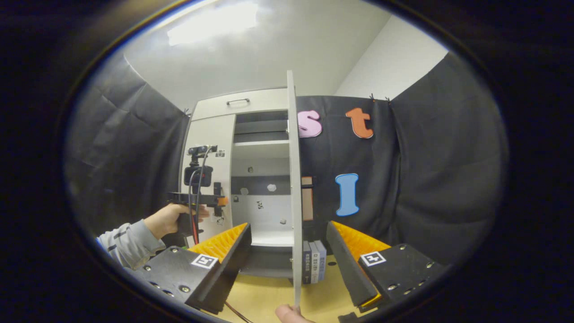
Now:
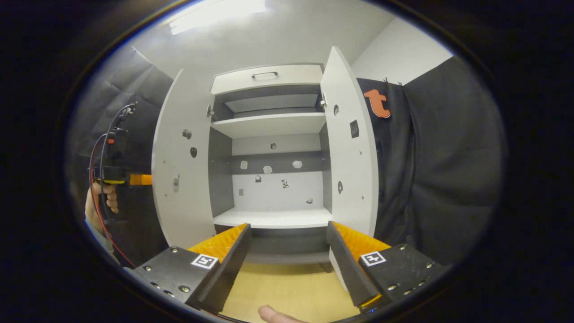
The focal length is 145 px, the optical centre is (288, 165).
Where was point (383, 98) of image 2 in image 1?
[366, 117]
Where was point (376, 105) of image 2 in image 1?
[357, 125]
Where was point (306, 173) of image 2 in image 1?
[280, 196]
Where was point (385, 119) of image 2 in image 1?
[367, 139]
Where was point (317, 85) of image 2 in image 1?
[286, 111]
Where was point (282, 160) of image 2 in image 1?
[258, 183]
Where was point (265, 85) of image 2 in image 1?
[238, 113]
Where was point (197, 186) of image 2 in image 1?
hidden
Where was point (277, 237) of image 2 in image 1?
[251, 253]
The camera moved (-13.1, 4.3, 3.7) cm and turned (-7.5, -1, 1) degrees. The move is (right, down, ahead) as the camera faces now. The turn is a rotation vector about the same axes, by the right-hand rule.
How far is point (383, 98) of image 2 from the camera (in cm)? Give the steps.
In image 1: (366, 117)
Lens distortion: too large to triangulate
Depth: about 83.7 cm
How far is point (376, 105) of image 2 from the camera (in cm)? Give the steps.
In image 1: (357, 125)
Lens distortion: too large to triangulate
Depth: about 84.2 cm
